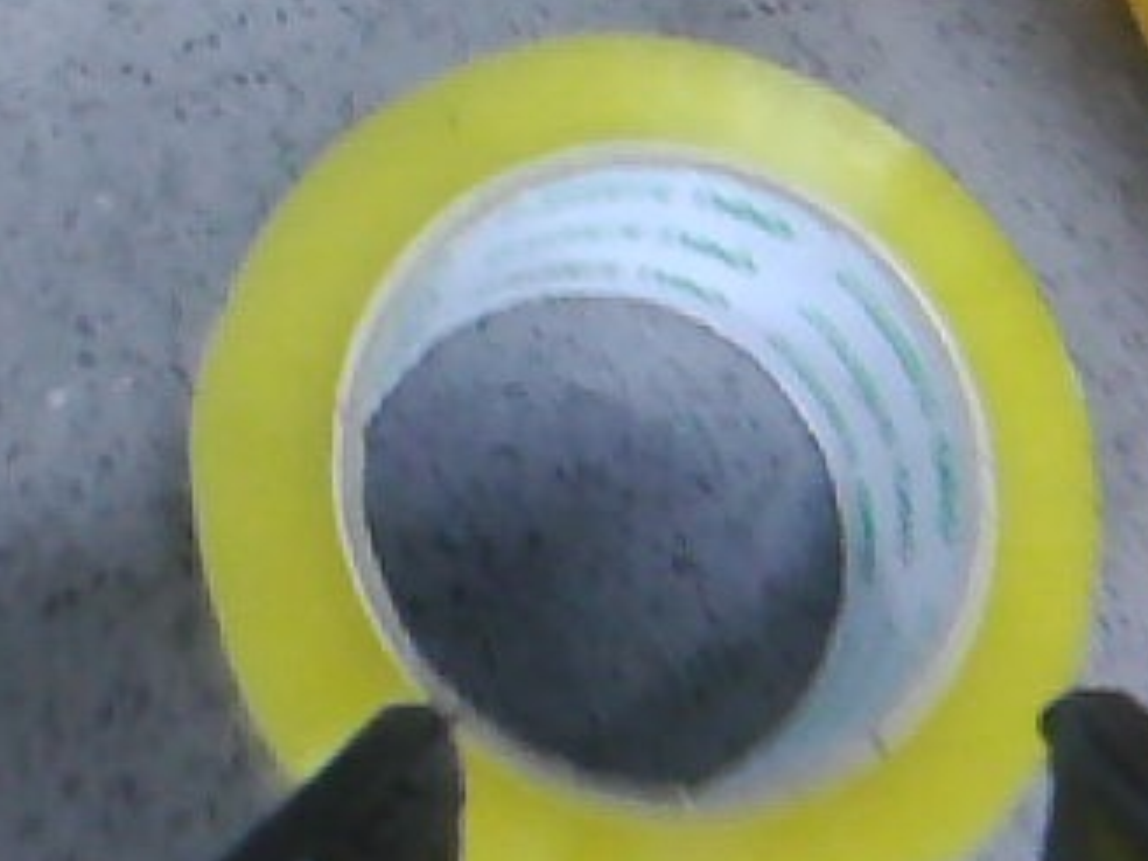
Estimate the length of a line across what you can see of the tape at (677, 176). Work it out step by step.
True size ≈ 11.1 cm
Edges: (280, 206), (1021, 788)
Size in the image = sqrt((1021 - 280)^2 + (788 - 206)^2) = 942 px
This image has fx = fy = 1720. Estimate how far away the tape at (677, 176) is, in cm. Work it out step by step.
Distance = focal length * true size / size in the image = 1720 * 11.1 / 942 = 20.3 cm
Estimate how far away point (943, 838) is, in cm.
20.2
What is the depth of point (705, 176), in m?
0.218
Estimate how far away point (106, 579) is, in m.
0.227
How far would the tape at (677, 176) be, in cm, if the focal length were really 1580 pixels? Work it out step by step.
Distance = focal length * true size / size in the image = 1580 * 11.1 / 942 = 18.6 cm
